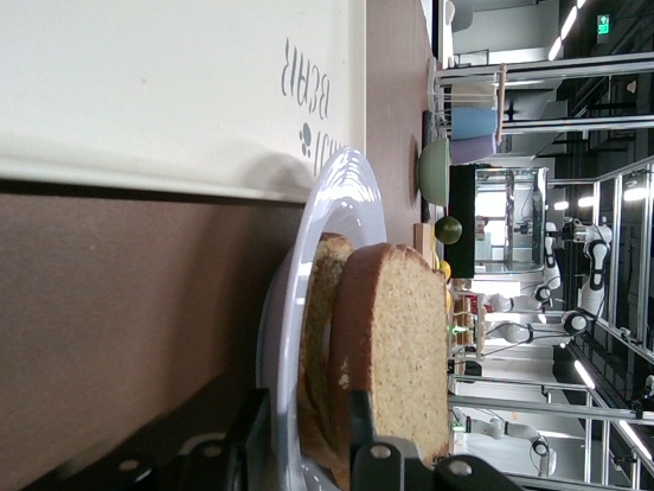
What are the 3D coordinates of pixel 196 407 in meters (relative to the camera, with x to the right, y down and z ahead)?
(-0.046, 0.057, 0.160)

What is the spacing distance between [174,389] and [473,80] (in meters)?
1.098

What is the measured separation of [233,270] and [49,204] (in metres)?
0.088

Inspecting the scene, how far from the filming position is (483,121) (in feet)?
3.569

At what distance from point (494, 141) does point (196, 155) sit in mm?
1090

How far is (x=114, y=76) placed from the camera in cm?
12.3

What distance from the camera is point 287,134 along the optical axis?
9.46 inches

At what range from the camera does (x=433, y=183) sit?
866mm

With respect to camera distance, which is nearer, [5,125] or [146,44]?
[5,125]

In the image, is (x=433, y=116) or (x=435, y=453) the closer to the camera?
(x=435, y=453)

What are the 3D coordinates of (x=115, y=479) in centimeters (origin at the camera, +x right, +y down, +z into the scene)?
(-4.8, 5.3, 10.3)

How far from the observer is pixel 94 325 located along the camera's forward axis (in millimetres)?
117

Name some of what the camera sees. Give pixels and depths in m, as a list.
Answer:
- plate [347,206]: 0.259 m

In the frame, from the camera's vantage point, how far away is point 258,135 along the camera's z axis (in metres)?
0.207

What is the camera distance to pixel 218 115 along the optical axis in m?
0.174

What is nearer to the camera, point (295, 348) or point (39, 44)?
point (39, 44)

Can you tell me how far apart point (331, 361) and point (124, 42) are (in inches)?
5.12

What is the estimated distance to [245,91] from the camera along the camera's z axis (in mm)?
194
